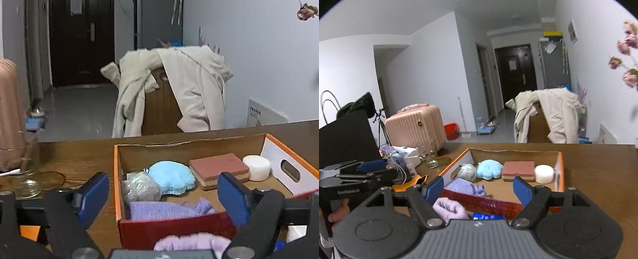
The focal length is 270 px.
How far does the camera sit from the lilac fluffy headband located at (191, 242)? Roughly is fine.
about 29 cm
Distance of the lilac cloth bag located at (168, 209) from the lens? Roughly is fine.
about 37 cm
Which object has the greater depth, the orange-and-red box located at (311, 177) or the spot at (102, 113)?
the spot at (102, 113)
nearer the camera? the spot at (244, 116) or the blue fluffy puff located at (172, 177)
the blue fluffy puff located at (172, 177)
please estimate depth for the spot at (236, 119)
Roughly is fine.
about 194 cm
